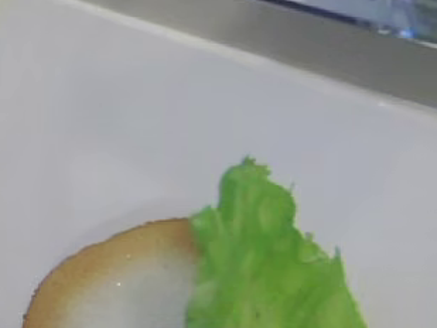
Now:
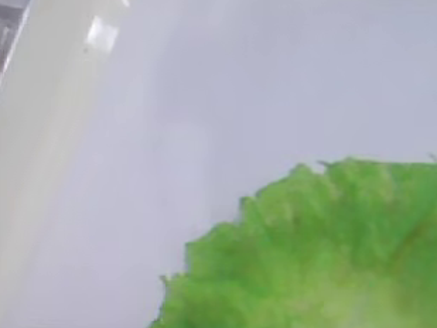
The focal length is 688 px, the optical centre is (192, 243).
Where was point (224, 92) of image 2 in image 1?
[76, 121]
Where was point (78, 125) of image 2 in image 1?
out of view
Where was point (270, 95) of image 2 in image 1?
[116, 128]
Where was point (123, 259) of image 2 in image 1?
out of view
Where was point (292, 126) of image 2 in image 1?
[132, 156]
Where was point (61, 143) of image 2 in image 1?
out of view
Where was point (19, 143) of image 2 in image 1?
out of view
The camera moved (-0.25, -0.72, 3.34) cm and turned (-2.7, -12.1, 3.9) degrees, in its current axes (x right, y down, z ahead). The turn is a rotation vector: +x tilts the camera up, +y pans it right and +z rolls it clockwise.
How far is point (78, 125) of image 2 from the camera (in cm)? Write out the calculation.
Match in image 1: out of view, so can't triangulate
Depth by eye: about 26.2 cm
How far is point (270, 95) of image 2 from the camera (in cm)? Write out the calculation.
Match in image 1: (116, 128)
Lens distortion: small
Corrected for the turn = (116, 128) rotated by (2.7, 12.1, -3.9) degrees = (253, 95)
Shift in x = 253 - 270 = -17 px
Pixels from centre = 253 - 192 = 61 px
Depth = (focal length * move right - pixels from centre * move ahead) / shift = (688 * (-0.25) - 61 * 3.34) / (-17) = (-172 - 203.74) / (-17) = -375.74 / (-17) = 22.1 cm
